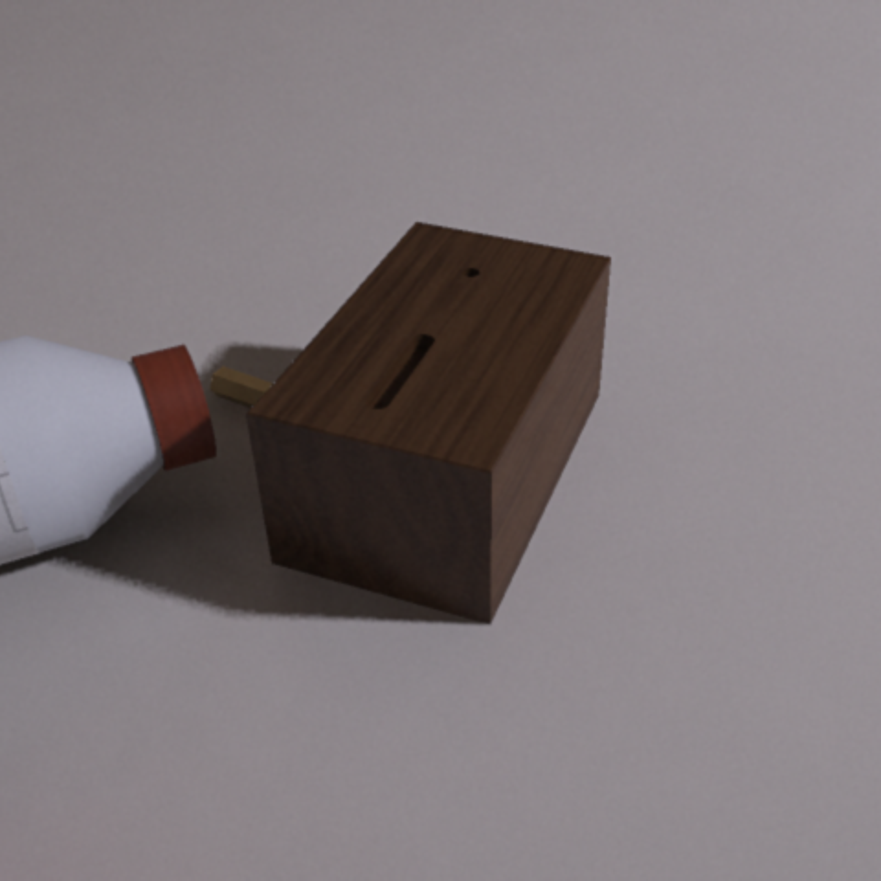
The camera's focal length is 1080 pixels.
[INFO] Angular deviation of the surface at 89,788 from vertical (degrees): 90
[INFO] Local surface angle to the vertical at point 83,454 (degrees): 20
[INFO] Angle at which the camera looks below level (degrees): 39
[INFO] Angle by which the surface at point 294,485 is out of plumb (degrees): 0
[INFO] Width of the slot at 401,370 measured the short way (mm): 6
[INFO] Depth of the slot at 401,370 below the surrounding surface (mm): 4
